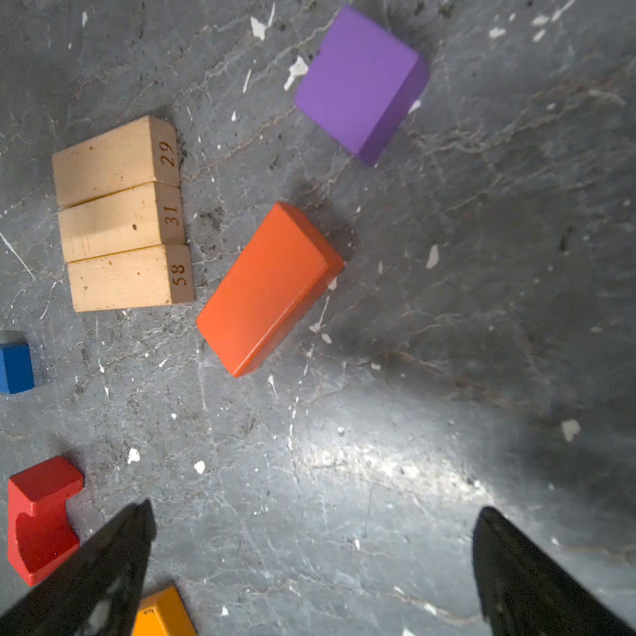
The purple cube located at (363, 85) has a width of 3 centimetres.
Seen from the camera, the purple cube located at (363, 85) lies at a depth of 10 centimetres.
